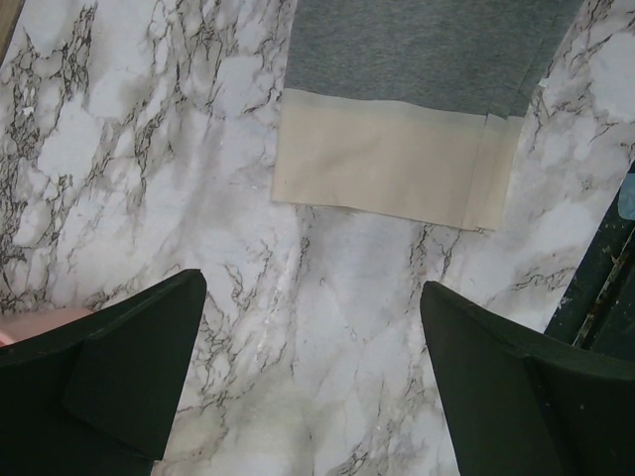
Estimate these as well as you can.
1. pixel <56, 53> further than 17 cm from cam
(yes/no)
yes
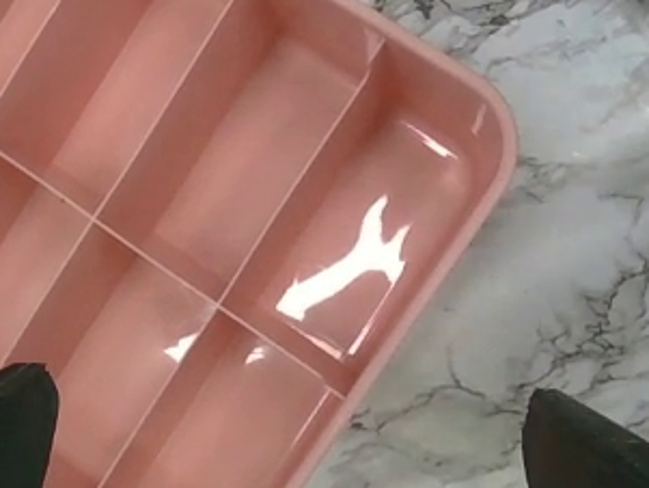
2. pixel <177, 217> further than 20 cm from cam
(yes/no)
yes
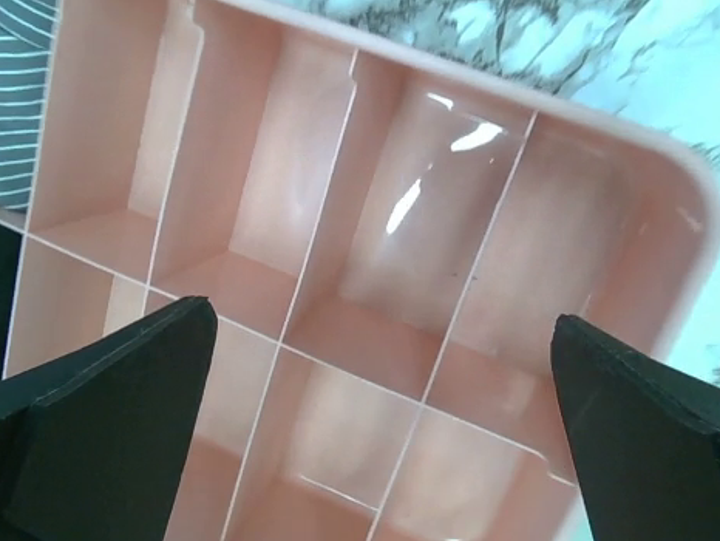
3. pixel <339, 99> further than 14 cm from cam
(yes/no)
yes
